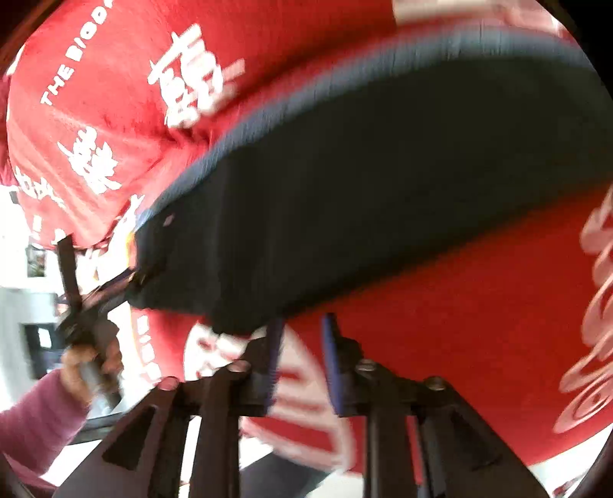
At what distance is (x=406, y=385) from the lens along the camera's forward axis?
6.8 cm

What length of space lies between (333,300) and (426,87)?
0.589 ft

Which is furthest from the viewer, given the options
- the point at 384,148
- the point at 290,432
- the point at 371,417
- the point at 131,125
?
the point at 131,125

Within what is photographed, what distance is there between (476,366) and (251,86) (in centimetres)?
34.7

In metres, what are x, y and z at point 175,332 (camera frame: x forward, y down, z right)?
(0.318, 0.113, -0.198)

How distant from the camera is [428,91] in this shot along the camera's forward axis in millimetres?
126

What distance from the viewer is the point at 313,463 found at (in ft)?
0.58

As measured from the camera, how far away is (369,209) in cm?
15.3

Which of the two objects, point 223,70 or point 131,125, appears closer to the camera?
point 223,70

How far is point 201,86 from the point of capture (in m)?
0.22

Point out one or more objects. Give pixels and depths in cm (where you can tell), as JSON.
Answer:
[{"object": "pink sleeve", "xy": [35, 425]}, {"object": "pants", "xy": [358, 172], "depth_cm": 15.9}]

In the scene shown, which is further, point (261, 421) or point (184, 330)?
point (184, 330)

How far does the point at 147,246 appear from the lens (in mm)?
333

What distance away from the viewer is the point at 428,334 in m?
0.13

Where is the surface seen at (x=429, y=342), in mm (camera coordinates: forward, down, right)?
(128, 52, 79)

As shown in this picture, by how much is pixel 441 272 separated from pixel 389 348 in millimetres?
60

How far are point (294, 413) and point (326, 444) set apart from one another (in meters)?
0.04

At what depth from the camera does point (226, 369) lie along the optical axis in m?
0.07
